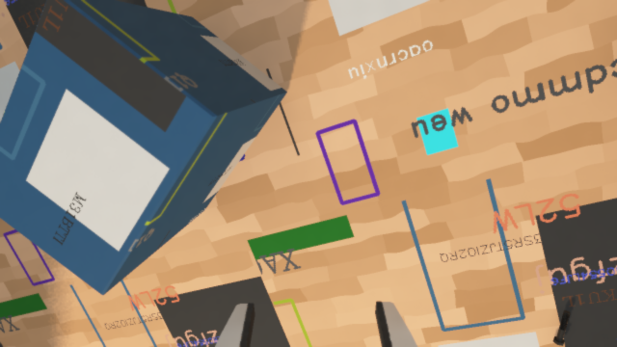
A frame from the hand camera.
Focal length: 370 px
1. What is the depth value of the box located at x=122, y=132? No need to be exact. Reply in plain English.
It's 12 cm away.
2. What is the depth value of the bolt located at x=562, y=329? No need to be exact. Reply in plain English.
It's 19 cm away.
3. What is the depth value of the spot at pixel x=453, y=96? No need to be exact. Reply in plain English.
It's 18 cm away.
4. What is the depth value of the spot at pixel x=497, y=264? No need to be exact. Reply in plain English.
It's 19 cm away.
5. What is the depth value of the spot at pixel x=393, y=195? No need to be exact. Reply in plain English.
It's 19 cm away.
